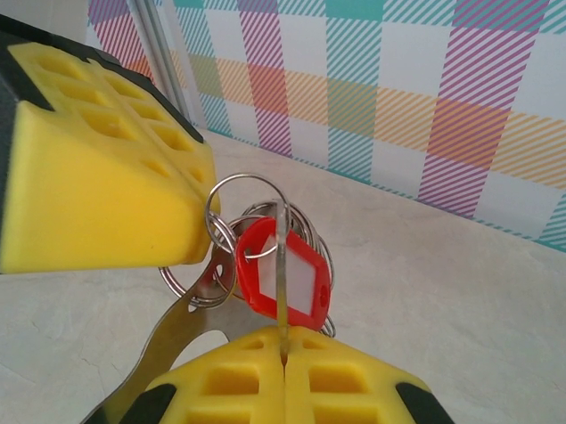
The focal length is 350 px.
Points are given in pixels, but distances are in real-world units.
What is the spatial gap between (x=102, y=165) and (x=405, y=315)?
422 mm

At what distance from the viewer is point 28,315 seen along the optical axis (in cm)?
47.9

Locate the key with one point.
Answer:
(284,278)

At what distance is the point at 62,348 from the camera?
17.14 inches

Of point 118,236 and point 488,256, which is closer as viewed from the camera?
point 118,236

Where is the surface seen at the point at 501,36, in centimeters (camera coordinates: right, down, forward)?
(24.3, -19.6, 39.1)

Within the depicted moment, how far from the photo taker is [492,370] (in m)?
0.366

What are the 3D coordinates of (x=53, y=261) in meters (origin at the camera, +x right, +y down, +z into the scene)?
(-0.045, 0.010, 0.067)

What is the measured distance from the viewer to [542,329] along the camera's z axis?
0.392 m

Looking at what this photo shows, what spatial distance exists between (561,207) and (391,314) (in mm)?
265

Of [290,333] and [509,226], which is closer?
[290,333]

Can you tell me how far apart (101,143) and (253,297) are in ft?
0.162

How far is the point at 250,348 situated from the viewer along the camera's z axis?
79mm

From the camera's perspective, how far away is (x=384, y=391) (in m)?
0.061

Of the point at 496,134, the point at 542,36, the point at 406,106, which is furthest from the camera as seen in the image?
the point at 406,106

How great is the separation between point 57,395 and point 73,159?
0.452m

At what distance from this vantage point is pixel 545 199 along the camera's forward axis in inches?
18.11

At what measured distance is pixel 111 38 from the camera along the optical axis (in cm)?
69.8
